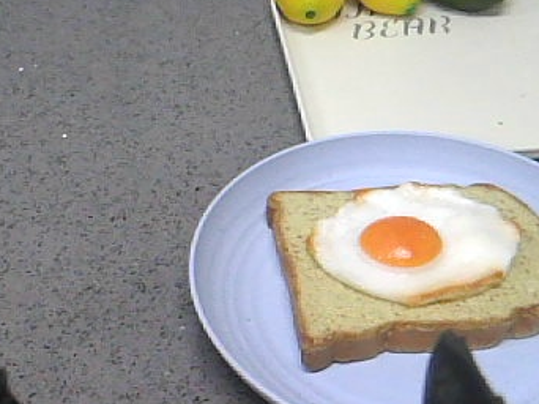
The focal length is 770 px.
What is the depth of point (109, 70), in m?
0.590
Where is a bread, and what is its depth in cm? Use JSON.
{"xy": [344, 324], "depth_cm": 35.8}
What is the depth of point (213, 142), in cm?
51.4
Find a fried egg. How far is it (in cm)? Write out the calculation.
Pixel: (412, 243)
Opposite edges: (309, 243), (519, 243)
Apparent span = 519 - 309 = 210 px
True span ~ 10.2 cm
Depth = focal length * true span / apparent span = 770 * 10.2 / 210 = 37.4 cm
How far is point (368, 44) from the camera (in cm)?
60.7
